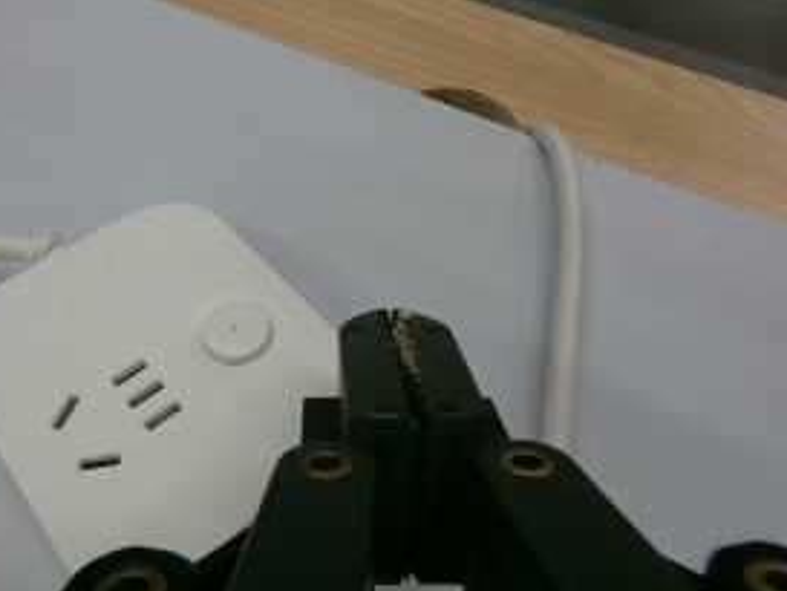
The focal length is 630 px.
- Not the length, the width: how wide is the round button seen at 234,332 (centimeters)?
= 1.4
